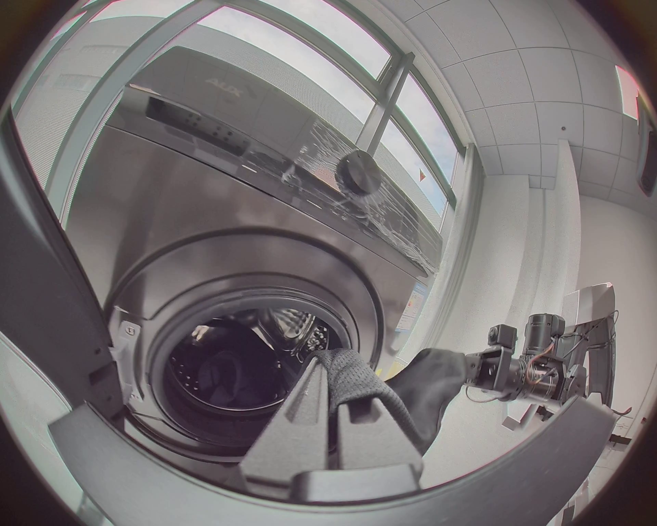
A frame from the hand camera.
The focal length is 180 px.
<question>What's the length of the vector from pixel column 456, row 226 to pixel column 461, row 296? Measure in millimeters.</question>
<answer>882 mm</answer>
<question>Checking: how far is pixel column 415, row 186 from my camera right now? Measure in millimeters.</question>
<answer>1485 mm</answer>
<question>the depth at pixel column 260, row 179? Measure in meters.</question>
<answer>0.156 m</answer>
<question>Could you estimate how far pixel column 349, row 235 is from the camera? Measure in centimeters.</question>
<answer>22.4 cm</answer>
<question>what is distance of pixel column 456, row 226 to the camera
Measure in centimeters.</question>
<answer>171.9 cm</answer>
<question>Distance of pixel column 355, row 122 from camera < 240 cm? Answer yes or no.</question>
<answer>yes</answer>
